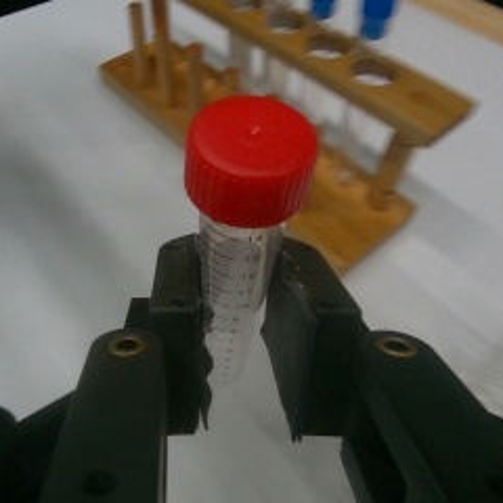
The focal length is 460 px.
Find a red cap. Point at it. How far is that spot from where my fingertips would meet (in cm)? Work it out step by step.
Where the fingertips would meet: pixel (225, 277), depth ~ 11.2 cm
Red cap: pixel (250, 151), depth ~ 5.7 cm
Ahead = object depth - fingertip depth = 5.7 - 11.2 = -5.5 cm
Right of the fingertips ~ -0.1 cm
Down from the fingertips ~ -1.9 cm
Total distance = sqrt(ahead**2 + right**2 + down**2) = sqrt((-5.5)**2 + (-0.1)**2 + (-1.9)**2) = 5.8 cm
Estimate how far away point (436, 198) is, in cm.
28.5
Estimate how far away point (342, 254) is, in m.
0.242
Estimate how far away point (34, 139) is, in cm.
32.3
